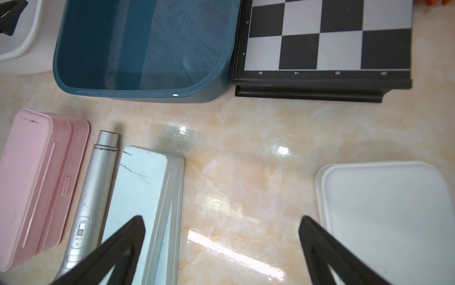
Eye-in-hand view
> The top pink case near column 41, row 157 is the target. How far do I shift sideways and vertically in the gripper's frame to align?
Left: 251mm and down: 35mm
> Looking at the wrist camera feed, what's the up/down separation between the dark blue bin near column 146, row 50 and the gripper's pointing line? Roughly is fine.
Up: 89mm
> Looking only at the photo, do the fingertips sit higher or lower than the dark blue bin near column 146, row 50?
Lower
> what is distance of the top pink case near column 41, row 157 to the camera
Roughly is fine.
Approximately 219mm
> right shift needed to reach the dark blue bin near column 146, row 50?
No
